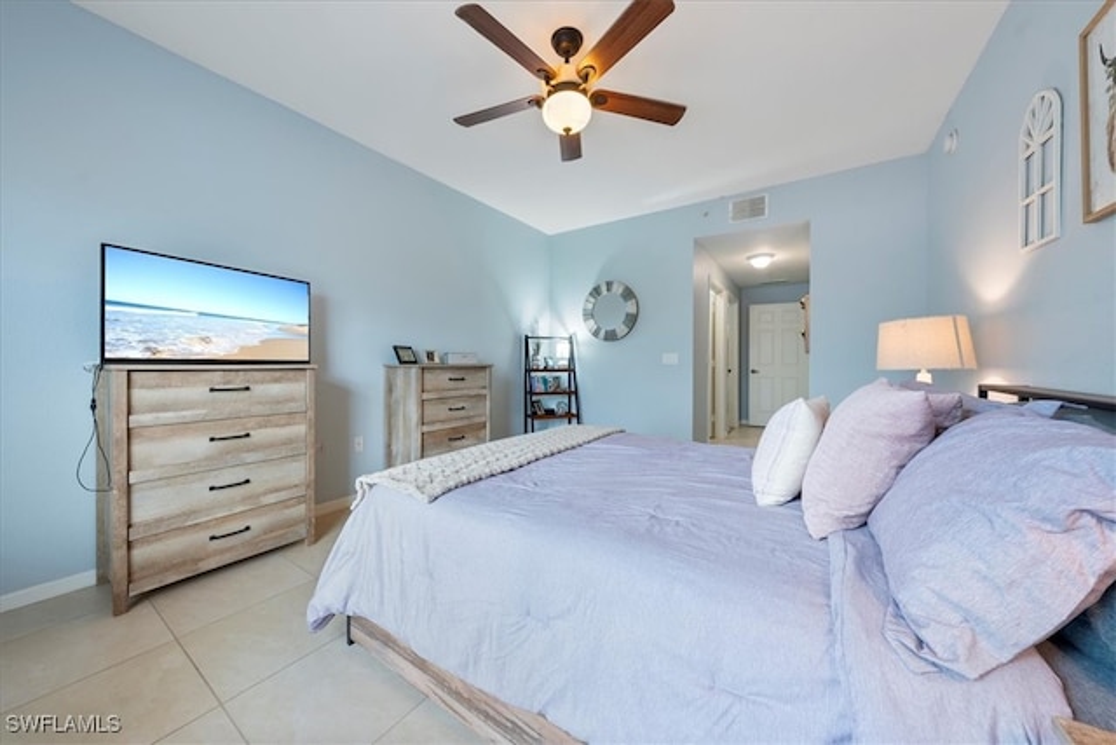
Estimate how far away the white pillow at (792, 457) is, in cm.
120.6
